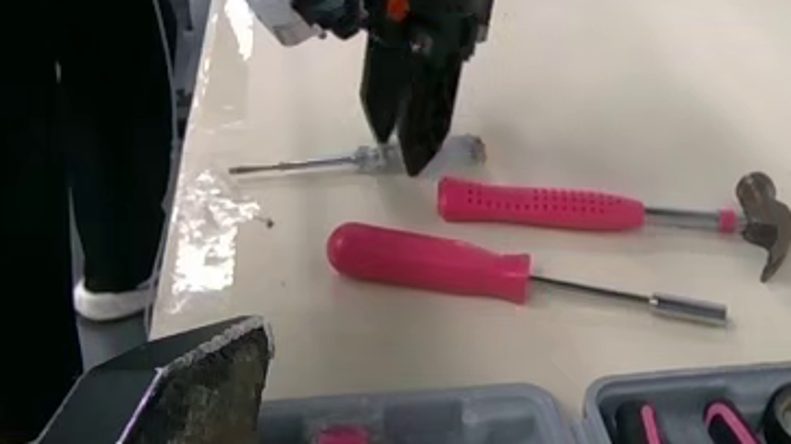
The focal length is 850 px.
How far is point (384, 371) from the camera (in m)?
0.33
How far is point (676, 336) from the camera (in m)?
0.36
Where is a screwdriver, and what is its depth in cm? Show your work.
Location: (367, 253)
Edges: (327, 246), (727, 312)
Apparent size = sqrt((727 - 327)^2 + (312 - 246)^2) = 405 px
Actual size ≈ 17.4 cm
Distance from the camera = focal length * actual size / apparent size = 850 * 17.4 / 405 = 36.5 cm
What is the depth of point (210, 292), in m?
0.35
